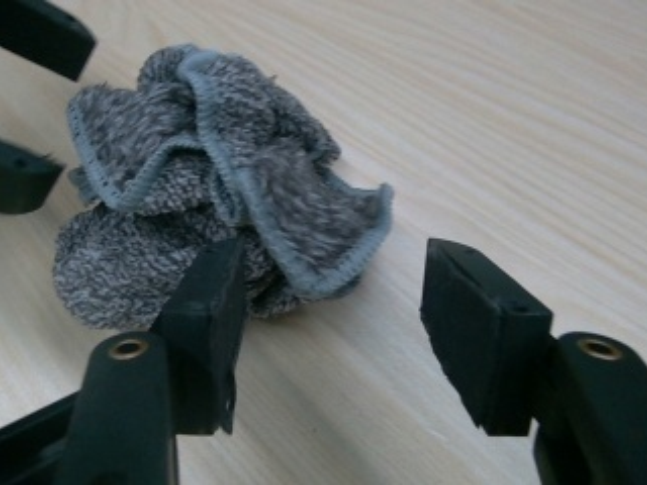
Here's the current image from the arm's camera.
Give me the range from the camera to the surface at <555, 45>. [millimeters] 261
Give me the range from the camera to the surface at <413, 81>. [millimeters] 238
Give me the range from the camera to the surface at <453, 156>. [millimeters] 210
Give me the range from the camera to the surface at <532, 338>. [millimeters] 72
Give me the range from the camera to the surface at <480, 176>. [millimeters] 205
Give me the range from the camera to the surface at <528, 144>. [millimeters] 217
